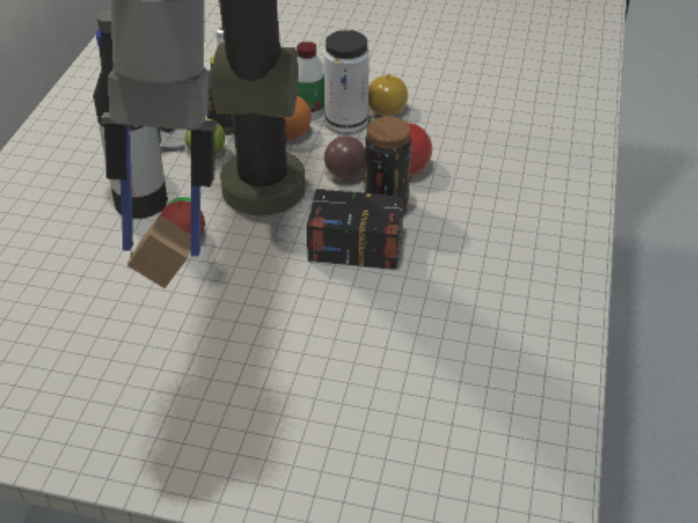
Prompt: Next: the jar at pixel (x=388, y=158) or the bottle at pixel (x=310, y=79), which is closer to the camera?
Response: jar

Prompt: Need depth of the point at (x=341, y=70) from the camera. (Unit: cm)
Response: 148

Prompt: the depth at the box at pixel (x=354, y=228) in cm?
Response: 130

